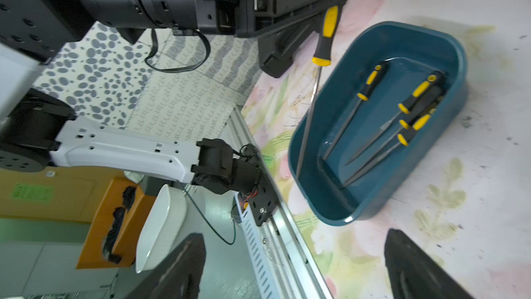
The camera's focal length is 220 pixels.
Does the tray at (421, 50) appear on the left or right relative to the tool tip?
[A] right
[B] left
[A]

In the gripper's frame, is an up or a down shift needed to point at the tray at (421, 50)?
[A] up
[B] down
[A]

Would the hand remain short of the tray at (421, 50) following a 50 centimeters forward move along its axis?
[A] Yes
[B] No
[B]

